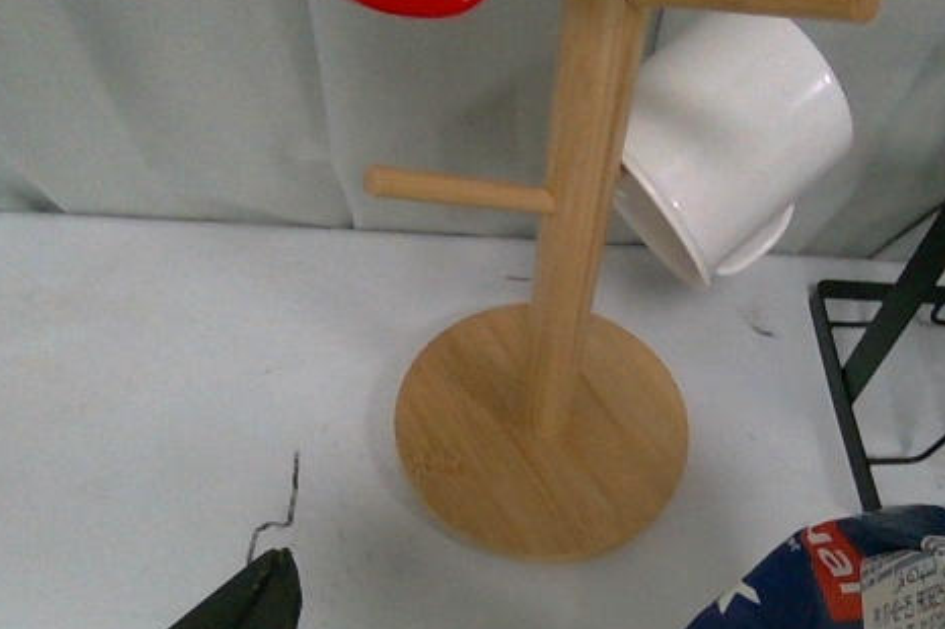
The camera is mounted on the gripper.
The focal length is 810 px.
Do I correct left or right to get aligned with the cup @ (741, 120)?
Answer:
That's right.
The wooden stand @ (544, 437): nearer than 0.12 m to the end effector's fingertips?
Answer:
No.
What is the depth value of the cup @ (741, 120)?
Answer:
Roughly 0.237 m.
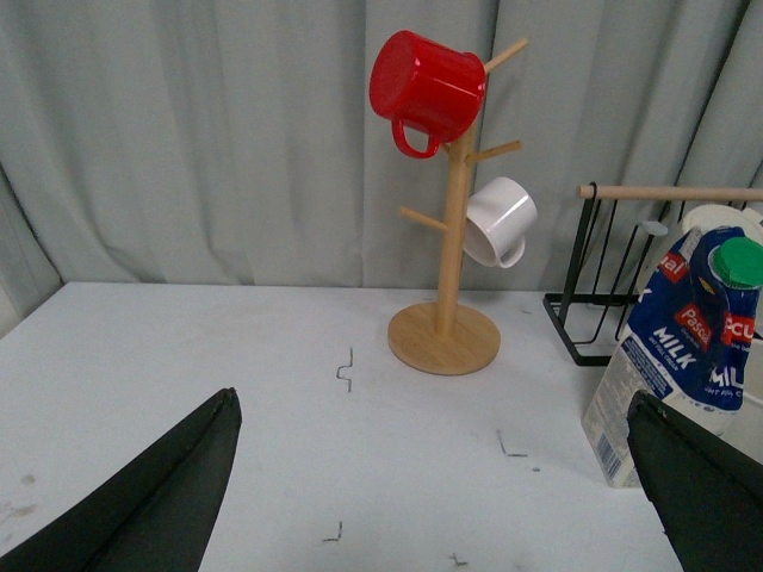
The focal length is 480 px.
Do I correct left or right to get aligned with the cup @ (502, 211)?
Answer:
That's right.
The green cap @ (737, 261): nearer than 0.65 m to the end effector's fingertips?
Answer:
Yes.
What is the depth value of the cup @ (502, 211)?
Answer:
Roughly 0.467 m.
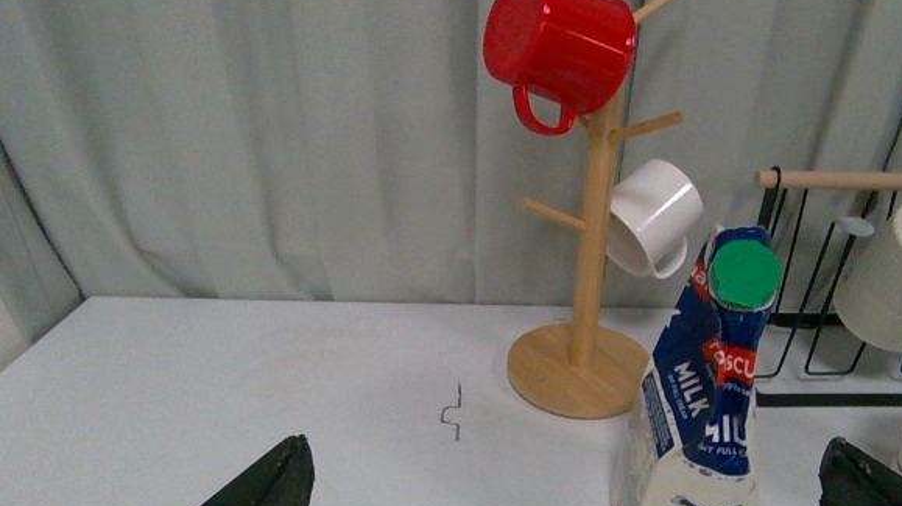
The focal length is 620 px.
Do I correct left or right to get aligned with the cup @ (656, 207)?
Answer:
That's right.
The wooden stand @ (577, 368): nearer than 0.3 m to the end effector's fingertips?
Answer:
No.
What is the depth value of the cup @ (656, 207)?
Answer:
Roughly 0.464 m.
